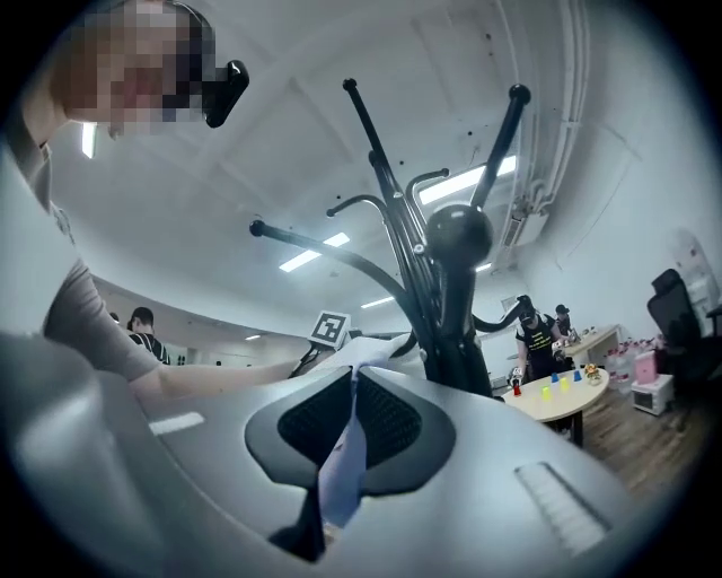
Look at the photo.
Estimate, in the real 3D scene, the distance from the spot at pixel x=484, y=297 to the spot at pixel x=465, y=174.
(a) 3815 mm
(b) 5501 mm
(a) 3815 mm
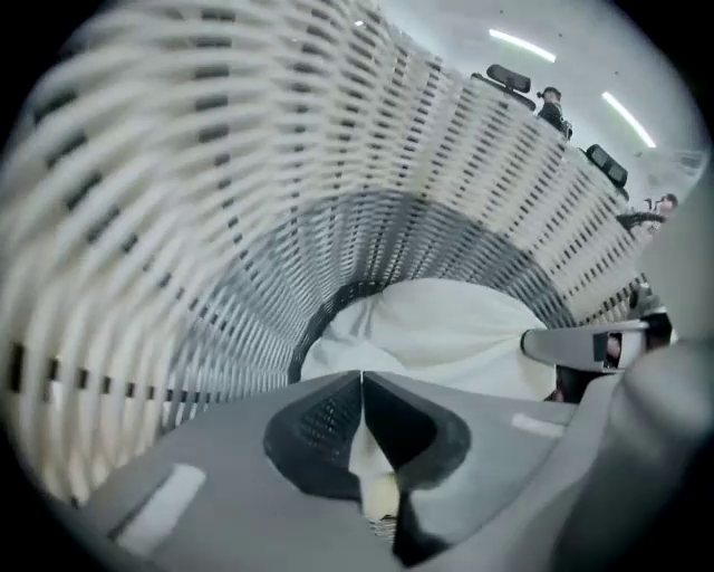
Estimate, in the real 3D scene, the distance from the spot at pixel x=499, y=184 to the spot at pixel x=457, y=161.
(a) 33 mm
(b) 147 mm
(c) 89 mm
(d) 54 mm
(d) 54 mm
